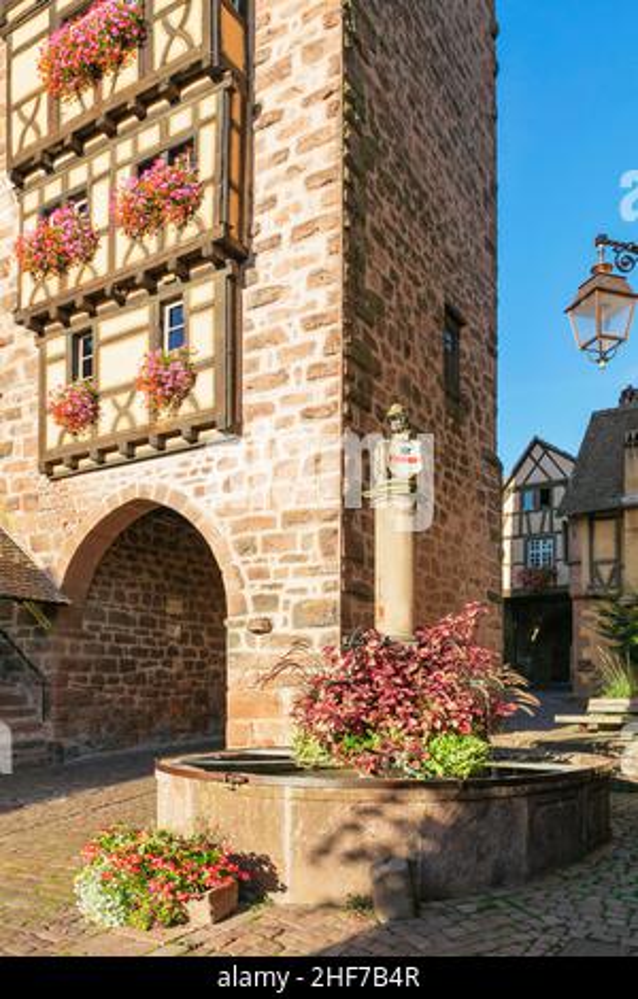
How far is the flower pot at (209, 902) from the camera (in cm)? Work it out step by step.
Endpoints: (187, 921), (239, 891)
Physical size ~ 32.3 cm
Size in the image = sqrt((239 - 187)**2 + (921 - 891)**2) = 60 px
Focal length ~ 920 px
Depth = focal length * physical size / size in the image = 920 * 32.3 / 60 = 495.3 cm
